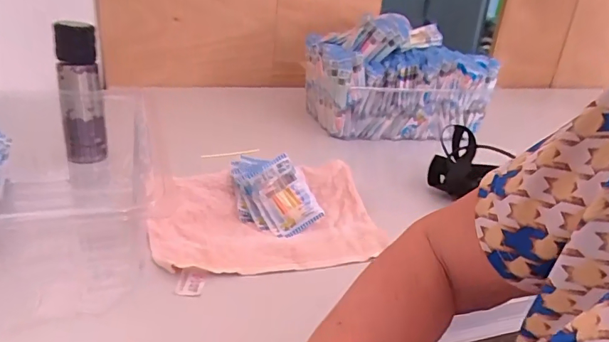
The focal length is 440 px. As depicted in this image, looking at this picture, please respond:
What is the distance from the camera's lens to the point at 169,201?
585 mm

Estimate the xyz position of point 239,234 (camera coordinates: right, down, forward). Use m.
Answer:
(-0.087, 0.085, 0.581)

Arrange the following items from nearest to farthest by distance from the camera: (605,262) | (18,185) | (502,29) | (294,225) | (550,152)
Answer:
(605,262) < (550,152) < (294,225) < (18,185) < (502,29)

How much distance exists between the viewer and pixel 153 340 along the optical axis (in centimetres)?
44.3

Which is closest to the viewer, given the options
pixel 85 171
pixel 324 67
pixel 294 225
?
pixel 294 225

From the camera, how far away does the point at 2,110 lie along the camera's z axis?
46.61 inches

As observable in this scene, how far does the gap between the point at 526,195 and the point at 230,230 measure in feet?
1.310

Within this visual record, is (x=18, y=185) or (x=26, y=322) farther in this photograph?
(x=18, y=185)

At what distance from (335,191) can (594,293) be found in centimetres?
46.4

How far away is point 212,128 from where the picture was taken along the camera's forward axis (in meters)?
1.426

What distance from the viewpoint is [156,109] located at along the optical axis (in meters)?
1.410

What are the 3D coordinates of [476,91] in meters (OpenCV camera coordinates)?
(0.393, -0.182, 1.015)

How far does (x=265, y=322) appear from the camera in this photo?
473 mm

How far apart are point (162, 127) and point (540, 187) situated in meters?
1.321

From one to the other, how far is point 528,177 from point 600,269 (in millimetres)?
66

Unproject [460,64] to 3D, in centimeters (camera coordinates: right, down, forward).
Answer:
(34.5, -23.6, 97.9)

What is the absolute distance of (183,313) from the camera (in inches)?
17.96

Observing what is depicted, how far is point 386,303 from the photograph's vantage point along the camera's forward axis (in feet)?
0.998

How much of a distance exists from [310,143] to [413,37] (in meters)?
0.357

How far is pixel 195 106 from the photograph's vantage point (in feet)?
4.608

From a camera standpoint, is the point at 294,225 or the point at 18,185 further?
the point at 18,185

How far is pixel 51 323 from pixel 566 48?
1995mm

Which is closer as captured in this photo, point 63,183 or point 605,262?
point 605,262
